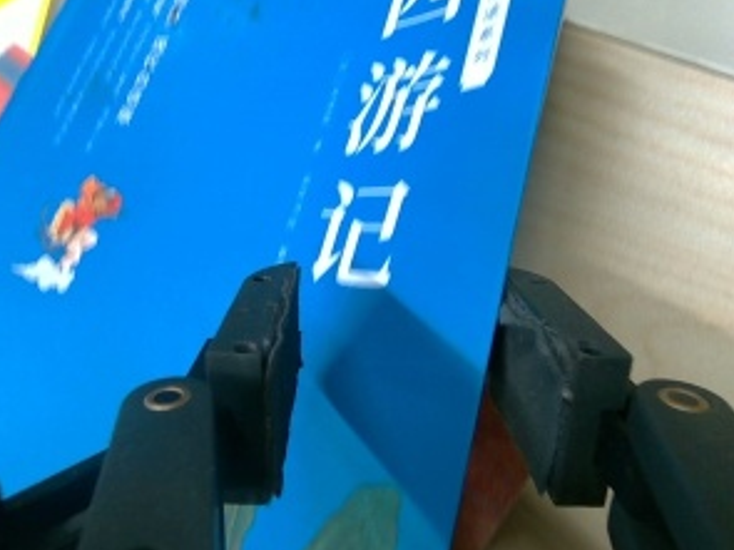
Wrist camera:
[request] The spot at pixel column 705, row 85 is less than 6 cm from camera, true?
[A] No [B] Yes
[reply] [A]
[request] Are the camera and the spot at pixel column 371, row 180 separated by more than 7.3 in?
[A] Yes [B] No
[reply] [B]
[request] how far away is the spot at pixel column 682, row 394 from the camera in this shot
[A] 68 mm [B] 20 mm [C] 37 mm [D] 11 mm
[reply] [A]
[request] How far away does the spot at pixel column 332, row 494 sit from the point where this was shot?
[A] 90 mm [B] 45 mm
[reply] [A]
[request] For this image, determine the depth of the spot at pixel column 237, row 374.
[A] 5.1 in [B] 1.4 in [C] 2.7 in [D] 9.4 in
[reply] [C]
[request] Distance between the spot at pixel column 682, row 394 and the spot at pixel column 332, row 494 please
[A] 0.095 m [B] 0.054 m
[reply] [B]
